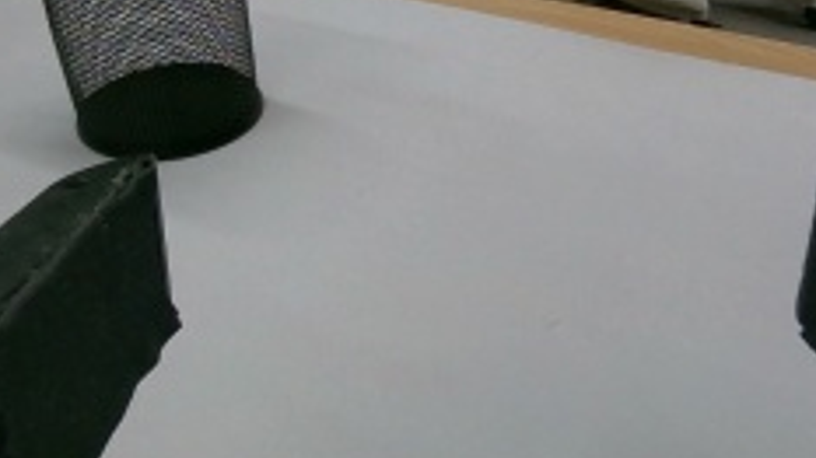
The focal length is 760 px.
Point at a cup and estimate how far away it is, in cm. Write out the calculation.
Pixel: (145, 15)
Edges: (49, 26), (248, 8)
Size in pixels = sqrt((248 - 49)^2 + (26 - 8)^2) = 200 px
Actual size ≈ 7.7 cm
Distance from the camera = focal length * actual size / size in pixels = 760 * 7.7 / 200 = 29.3 cm
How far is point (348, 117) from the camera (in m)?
0.346
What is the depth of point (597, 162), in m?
0.313
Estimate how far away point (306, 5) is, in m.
0.468
